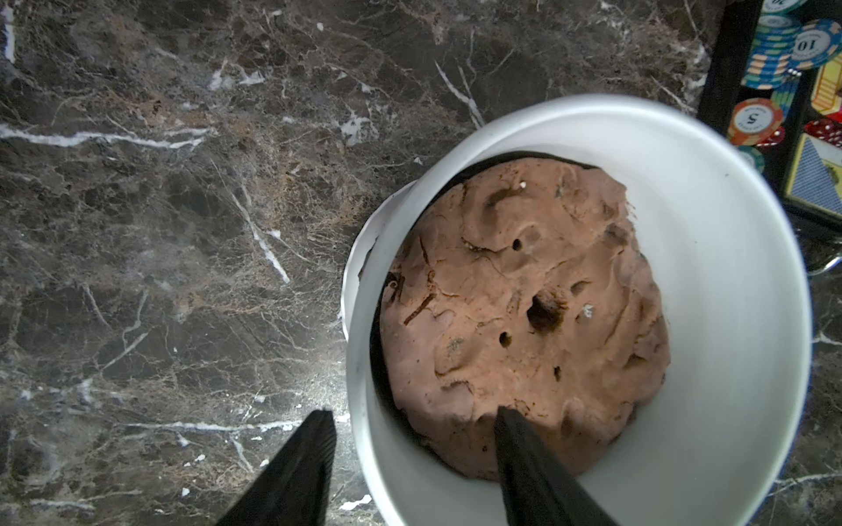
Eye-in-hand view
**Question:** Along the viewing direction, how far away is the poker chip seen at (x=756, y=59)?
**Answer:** approx. 30.1 cm

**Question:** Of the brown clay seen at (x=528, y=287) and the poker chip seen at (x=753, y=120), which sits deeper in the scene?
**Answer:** the poker chip

